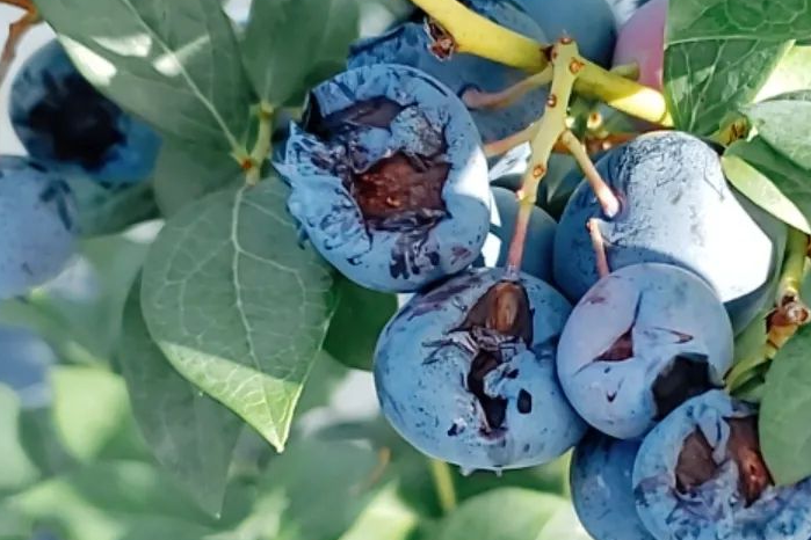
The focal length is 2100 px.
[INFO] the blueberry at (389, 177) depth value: 160 millimetres
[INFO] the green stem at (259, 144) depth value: 200 millimetres
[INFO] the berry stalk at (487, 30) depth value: 161 millimetres
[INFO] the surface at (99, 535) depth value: 266 millimetres
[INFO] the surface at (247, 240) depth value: 178 millimetres
